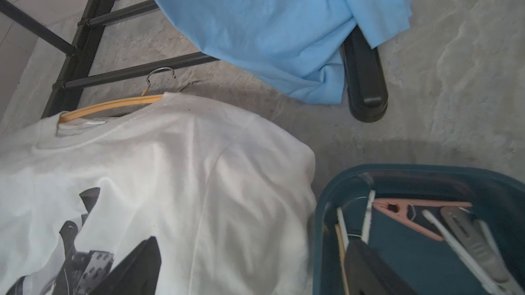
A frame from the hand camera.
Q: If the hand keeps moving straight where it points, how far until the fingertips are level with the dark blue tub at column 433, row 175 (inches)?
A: 3.6
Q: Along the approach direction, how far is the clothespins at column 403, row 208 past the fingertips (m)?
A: 0.104
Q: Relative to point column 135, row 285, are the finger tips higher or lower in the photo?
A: higher
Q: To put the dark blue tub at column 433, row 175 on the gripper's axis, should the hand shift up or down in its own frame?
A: down
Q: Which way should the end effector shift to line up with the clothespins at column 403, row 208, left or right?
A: right
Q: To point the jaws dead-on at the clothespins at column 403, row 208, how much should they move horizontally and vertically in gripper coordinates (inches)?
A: right by 5.7 / down by 3.4
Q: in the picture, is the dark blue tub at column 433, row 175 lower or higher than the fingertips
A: higher
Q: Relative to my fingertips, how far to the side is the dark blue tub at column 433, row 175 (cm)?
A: right by 14.9
